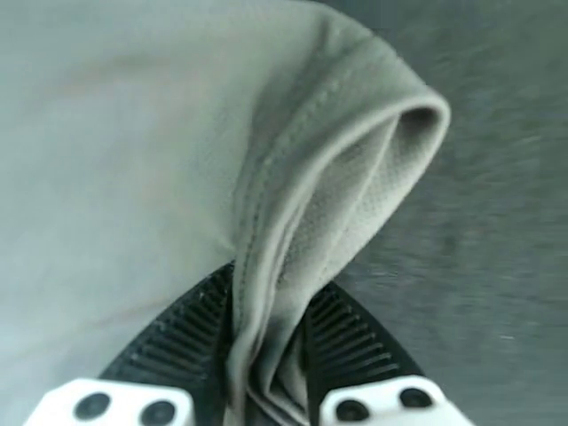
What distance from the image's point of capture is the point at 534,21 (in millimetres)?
112

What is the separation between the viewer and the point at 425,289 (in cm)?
15.4

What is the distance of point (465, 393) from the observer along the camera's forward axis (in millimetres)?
178

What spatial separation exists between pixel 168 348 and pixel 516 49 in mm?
123

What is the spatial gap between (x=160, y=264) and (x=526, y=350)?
0.15m

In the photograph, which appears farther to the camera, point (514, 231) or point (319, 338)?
point (514, 231)

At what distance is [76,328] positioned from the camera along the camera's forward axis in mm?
157

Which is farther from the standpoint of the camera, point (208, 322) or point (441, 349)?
point (441, 349)

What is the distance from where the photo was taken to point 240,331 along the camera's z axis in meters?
0.11

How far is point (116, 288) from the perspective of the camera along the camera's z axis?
0.505 feet

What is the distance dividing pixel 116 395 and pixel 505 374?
0.16 meters

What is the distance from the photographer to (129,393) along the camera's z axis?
0.08 m

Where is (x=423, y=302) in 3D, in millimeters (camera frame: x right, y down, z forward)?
(56, 36, 156)

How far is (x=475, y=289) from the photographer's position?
0.15 metres

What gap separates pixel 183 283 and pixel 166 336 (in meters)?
0.06

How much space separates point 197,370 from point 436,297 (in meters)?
0.10

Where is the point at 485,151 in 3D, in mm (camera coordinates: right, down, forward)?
(65, -18, 129)

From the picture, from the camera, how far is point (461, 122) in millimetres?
125

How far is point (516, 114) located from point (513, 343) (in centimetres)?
9.6

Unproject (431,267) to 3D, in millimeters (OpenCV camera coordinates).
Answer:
(56, 22, 149)

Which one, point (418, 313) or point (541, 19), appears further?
point (418, 313)
